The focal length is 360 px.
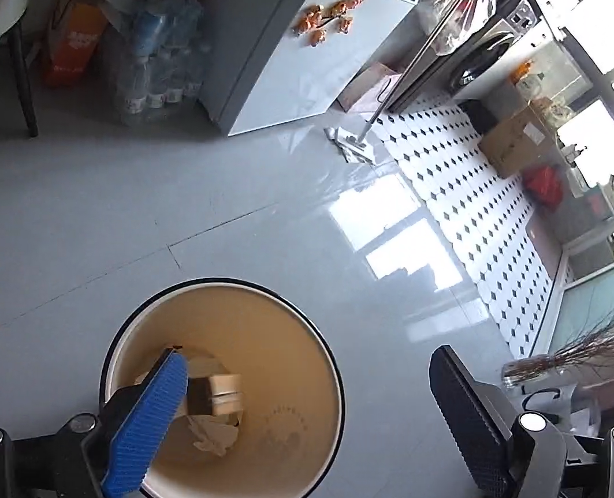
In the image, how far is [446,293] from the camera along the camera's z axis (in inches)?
47.18

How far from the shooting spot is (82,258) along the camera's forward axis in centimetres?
64.6

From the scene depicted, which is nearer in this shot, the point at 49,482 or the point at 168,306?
the point at 49,482

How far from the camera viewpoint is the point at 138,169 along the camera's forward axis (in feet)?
2.61

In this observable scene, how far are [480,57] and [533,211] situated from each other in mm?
1261

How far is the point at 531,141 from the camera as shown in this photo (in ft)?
5.83

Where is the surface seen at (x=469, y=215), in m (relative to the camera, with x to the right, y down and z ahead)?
(0.757, -0.159, 1.531)

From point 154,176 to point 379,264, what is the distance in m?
0.70

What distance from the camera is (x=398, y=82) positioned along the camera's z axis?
129.5 cm

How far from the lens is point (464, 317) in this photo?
3.942 ft

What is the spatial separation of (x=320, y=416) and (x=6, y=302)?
64.6 centimetres

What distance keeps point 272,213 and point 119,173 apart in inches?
16.47

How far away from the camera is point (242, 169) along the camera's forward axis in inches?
37.88

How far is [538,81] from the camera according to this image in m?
2.00

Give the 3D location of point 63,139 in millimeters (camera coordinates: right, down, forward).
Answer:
(-609, -278, 712)

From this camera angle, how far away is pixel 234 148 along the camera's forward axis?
3.206 feet

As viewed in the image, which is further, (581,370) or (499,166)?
(499,166)

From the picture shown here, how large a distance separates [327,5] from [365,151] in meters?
0.67

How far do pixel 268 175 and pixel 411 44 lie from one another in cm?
79.9

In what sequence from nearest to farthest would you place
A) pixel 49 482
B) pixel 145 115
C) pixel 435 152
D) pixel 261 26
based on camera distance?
pixel 49 482
pixel 261 26
pixel 145 115
pixel 435 152

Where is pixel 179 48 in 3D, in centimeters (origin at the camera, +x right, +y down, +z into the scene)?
(-30.8, -49.1, 73.1)

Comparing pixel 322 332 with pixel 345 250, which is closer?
pixel 322 332

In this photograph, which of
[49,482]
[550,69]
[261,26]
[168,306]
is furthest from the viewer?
[550,69]
